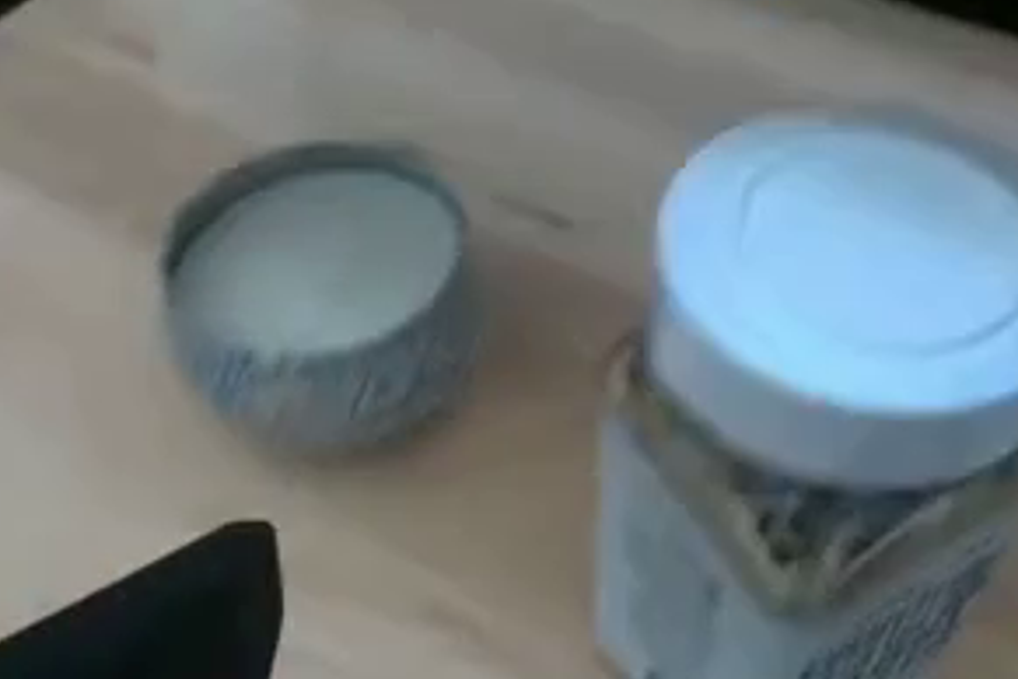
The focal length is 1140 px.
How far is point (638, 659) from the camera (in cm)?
17.9
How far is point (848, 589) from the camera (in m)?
0.123
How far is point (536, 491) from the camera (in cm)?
22.3
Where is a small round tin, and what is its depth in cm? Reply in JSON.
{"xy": [320, 292], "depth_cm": 21.3}
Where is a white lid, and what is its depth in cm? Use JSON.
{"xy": [872, 313], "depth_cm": 10.9}
